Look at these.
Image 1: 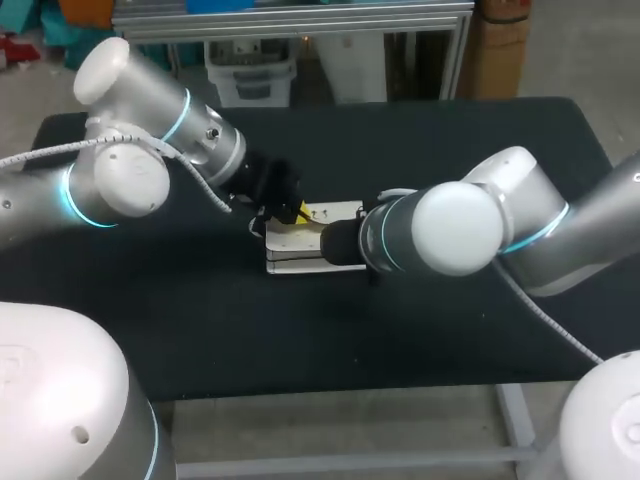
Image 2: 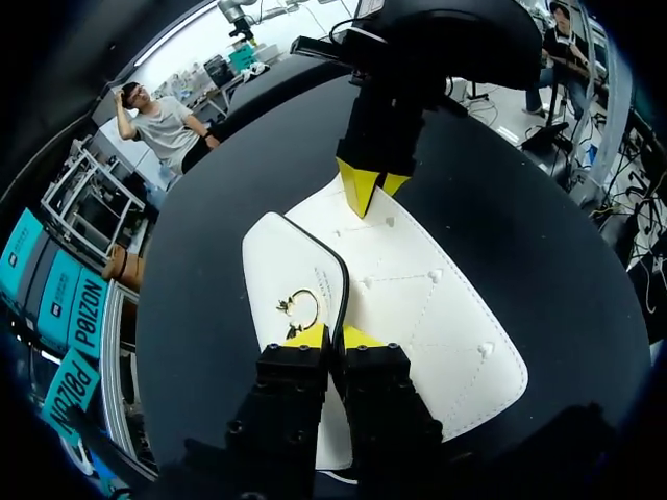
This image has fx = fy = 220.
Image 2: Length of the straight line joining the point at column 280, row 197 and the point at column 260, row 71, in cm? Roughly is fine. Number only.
177
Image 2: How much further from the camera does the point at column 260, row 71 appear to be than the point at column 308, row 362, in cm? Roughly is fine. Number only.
120
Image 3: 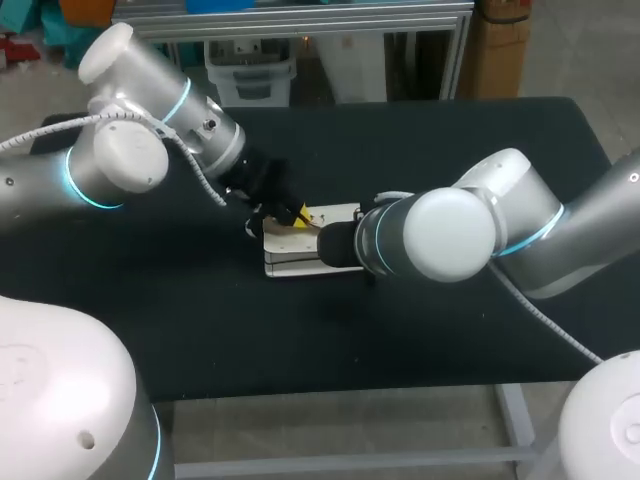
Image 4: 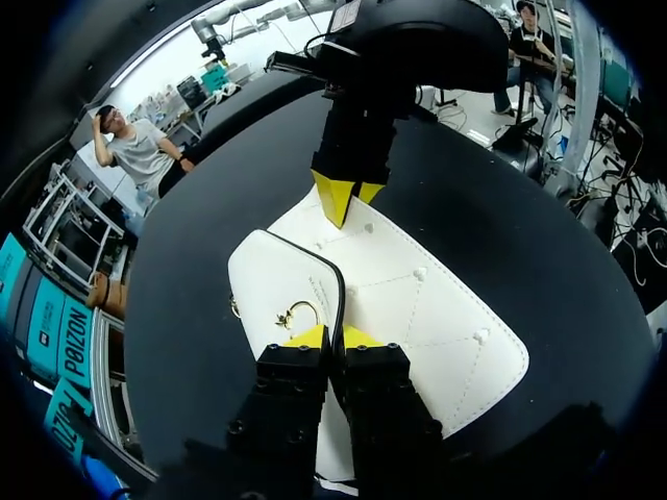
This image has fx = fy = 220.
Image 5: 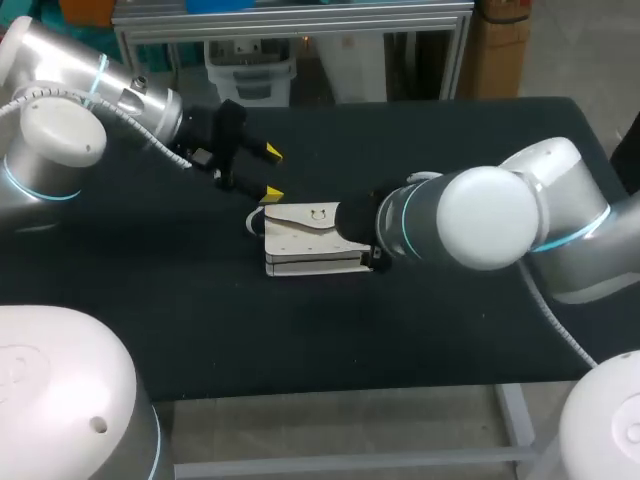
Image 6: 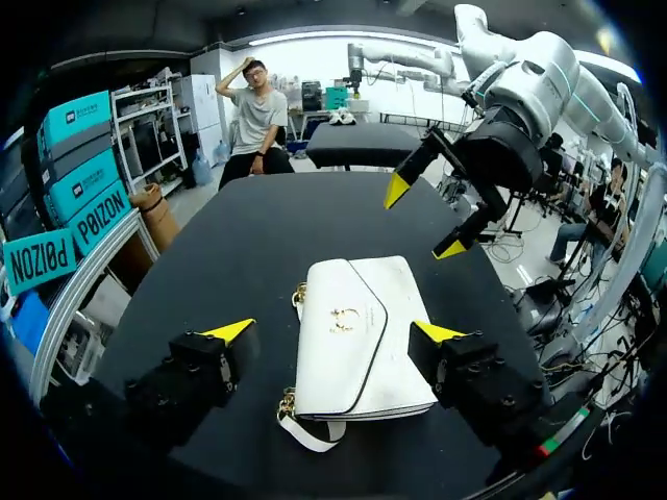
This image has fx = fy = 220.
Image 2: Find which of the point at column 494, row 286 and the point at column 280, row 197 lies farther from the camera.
point at column 280, row 197
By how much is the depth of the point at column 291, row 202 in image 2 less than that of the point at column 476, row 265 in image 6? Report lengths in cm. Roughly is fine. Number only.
8
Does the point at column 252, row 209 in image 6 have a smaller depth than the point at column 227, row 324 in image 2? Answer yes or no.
No.
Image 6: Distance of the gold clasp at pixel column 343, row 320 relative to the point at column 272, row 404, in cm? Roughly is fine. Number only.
12
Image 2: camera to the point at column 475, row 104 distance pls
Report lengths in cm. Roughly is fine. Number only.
134
